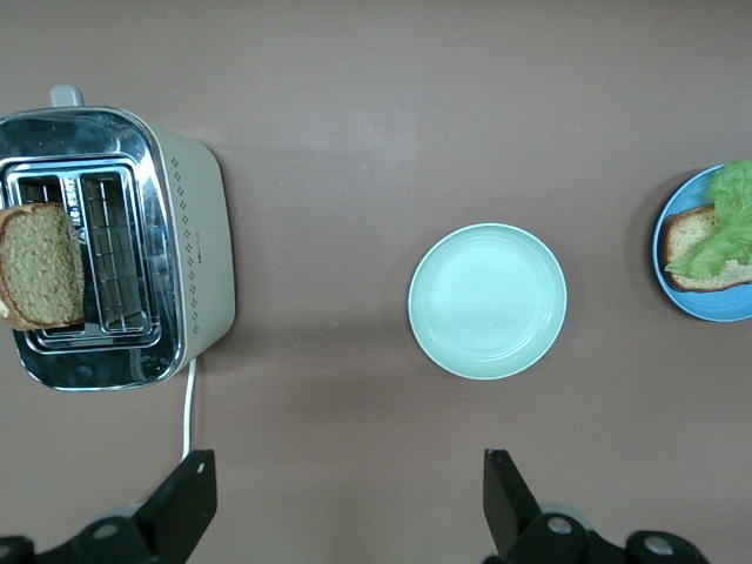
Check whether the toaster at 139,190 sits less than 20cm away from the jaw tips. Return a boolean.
false
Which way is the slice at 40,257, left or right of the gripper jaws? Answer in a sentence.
The side of the gripper that the slice at 40,257 is on is the left.
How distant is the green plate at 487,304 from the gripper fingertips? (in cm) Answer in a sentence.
The Euclidean distance from the gripper fingertips to the green plate at 487,304 is 44.7cm.
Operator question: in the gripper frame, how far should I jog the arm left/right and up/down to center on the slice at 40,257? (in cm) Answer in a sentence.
The alignment correction needed for the slice at 40,257 in the tool frame is 27.6cm to the left and 6.8cm up.
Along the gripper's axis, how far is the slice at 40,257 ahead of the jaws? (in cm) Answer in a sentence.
The fingertips would come level with the slice at 40,257 after a forward move of 22.3cm.
